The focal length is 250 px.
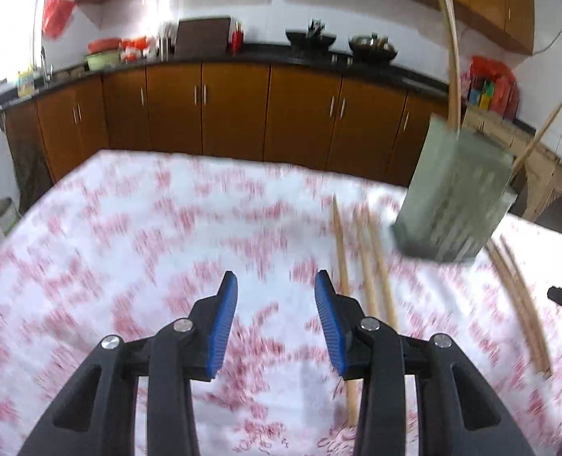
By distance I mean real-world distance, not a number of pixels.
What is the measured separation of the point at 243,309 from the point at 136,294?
0.304ft

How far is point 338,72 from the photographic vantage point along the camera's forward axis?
1.072m

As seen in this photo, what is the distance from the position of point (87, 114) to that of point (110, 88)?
22.8cm

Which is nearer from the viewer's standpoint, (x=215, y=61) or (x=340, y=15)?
(x=215, y=61)

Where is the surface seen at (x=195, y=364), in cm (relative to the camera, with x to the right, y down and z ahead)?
(-2.5, 4.1, 6.4)

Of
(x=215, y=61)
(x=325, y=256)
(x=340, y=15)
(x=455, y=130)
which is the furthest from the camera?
(x=340, y=15)

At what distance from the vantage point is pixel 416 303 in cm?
20.4

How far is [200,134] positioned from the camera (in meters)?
1.356

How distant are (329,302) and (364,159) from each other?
1.438 m

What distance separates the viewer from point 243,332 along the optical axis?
0.172 metres

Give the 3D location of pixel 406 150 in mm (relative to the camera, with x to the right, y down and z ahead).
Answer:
(755, -455, 1304)

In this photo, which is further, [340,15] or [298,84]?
[340,15]

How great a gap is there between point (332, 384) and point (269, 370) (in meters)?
0.045

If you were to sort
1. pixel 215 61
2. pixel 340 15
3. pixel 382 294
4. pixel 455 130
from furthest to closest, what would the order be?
pixel 340 15
pixel 215 61
pixel 382 294
pixel 455 130

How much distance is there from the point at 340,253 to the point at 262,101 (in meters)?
1.205

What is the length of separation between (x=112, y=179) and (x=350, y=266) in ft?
1.122

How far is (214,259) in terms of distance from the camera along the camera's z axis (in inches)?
8.78

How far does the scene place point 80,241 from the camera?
20.7cm

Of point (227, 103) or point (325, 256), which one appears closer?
point (325, 256)

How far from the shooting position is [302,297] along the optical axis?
7.97 inches

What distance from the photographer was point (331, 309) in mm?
90

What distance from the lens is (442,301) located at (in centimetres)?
20.6

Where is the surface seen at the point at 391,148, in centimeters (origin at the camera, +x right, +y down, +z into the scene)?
(65.1, -46.1, 131.0)
